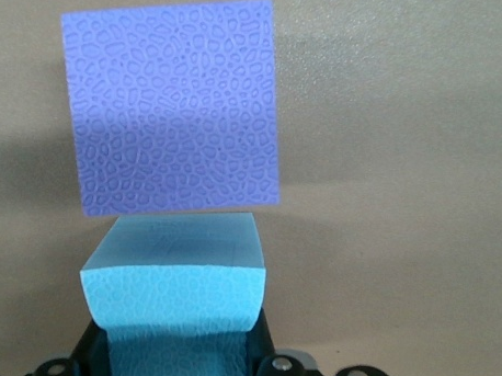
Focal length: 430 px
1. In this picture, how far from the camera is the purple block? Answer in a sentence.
From the viewpoint of this photo, the purple block is 0.119 metres away.
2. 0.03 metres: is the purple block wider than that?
Yes.
